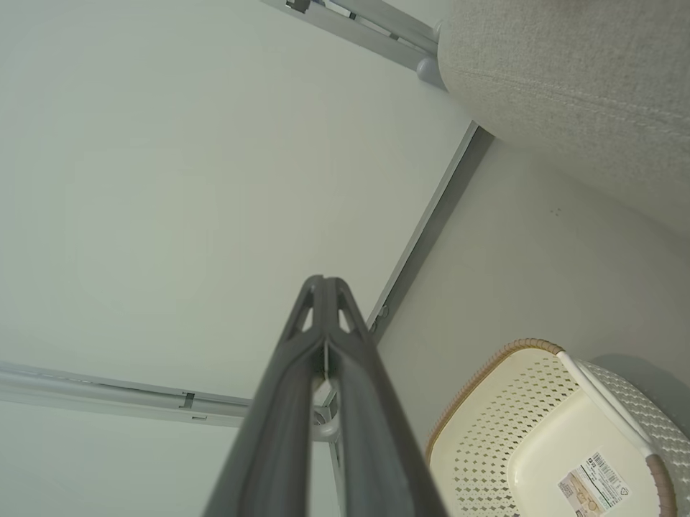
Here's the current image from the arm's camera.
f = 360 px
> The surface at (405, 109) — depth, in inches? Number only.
27.9
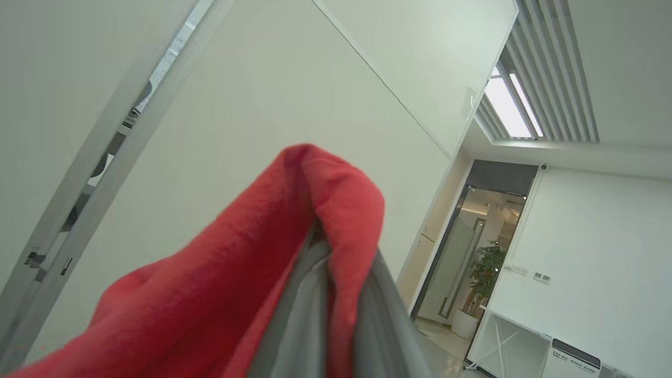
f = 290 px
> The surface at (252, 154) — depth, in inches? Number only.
27.3
